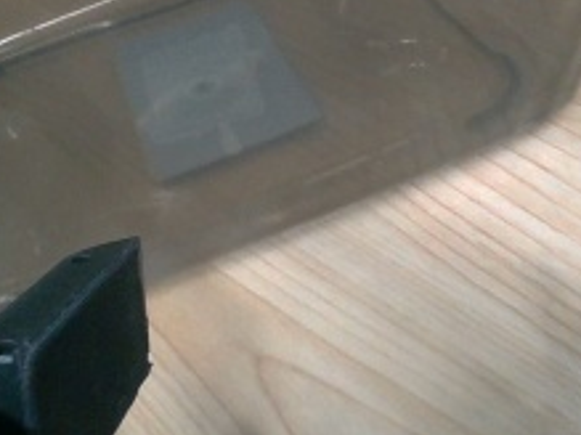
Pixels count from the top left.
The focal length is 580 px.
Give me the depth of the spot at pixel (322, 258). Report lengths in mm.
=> 141 millimeters
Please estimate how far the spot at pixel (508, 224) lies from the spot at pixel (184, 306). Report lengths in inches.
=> 3.2 inches
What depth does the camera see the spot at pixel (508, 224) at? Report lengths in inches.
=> 5.5 inches
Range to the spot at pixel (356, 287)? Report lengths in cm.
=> 13.5 centimeters
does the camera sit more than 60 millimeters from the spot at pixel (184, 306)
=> yes
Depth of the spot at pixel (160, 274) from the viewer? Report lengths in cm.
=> 14.6 centimeters
